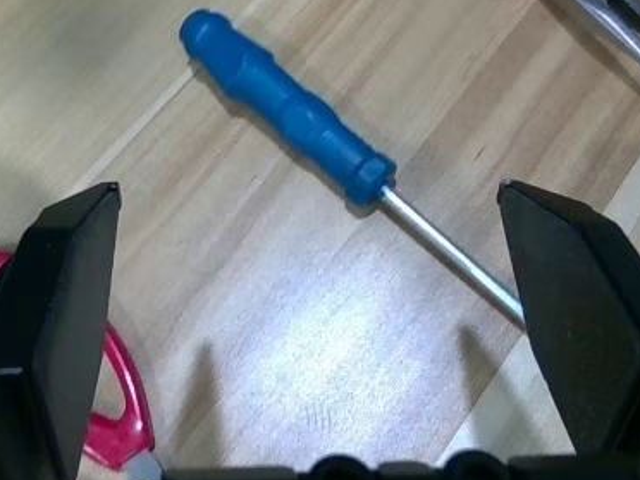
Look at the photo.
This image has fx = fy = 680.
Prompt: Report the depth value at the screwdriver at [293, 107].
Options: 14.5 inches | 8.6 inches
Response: 8.6 inches

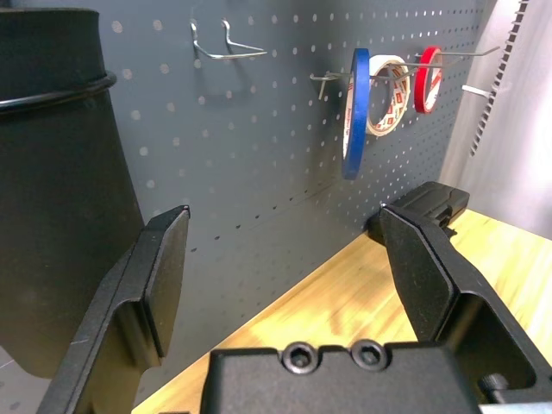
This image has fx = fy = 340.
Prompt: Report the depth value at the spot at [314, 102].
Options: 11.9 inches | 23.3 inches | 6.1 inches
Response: 11.9 inches

